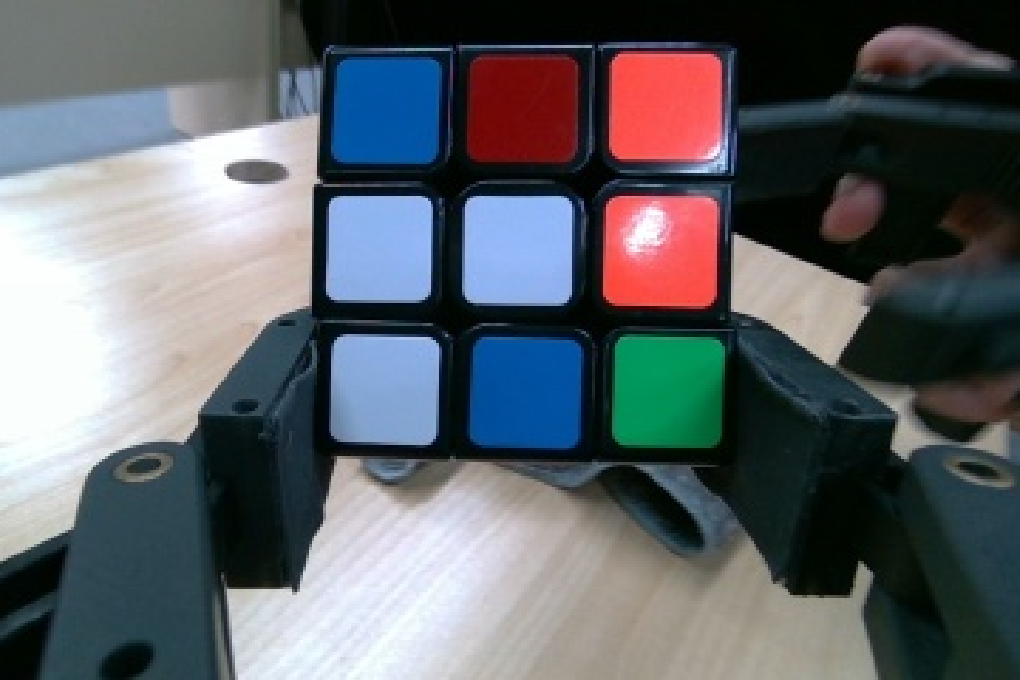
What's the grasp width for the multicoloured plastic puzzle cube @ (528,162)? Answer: about 60 millimetres
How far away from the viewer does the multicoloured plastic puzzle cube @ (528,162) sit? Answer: about 89 millimetres
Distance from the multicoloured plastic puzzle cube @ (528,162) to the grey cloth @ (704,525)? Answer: about 193 millimetres
